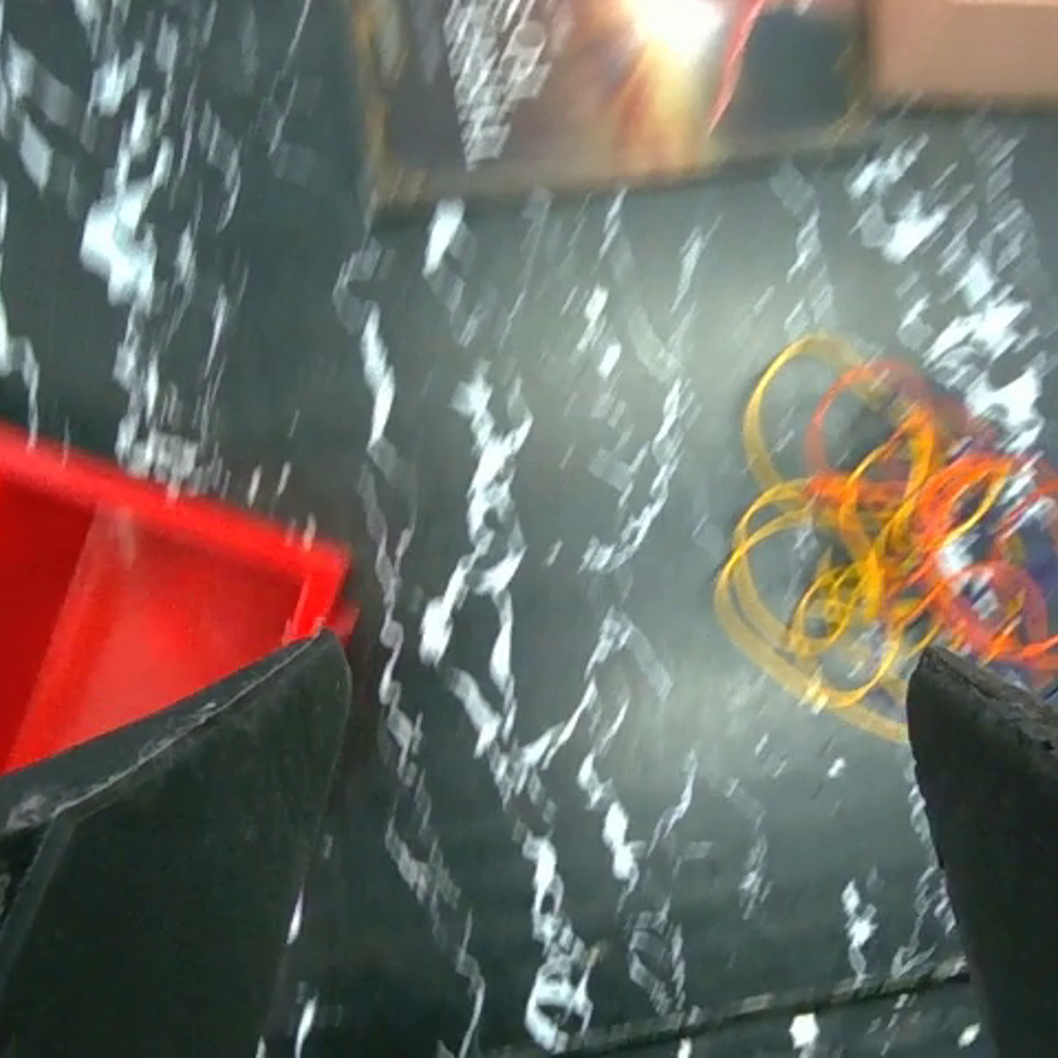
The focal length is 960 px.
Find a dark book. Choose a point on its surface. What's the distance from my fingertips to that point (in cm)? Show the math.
Where the fingertips would meet: pixel (620, 651), depth: about 14.9 cm
Dark book: pixel (525, 93), depth: about 37.2 cm
Forward = object depth - fingertip depth = 37.2 - 14.9 = 22.3 cm
Right of the fingertips: about -4.1 cm
Down from the fingertips: about -19.2 cm
Distance = sqrt(forward^2 + right^2 + down^2) = sqrt(22.3^2 + (-4.1)^2 + (-19.2)^2) = 29.7 cm
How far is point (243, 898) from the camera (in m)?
0.11
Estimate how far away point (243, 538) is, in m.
0.30
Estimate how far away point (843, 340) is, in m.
0.40
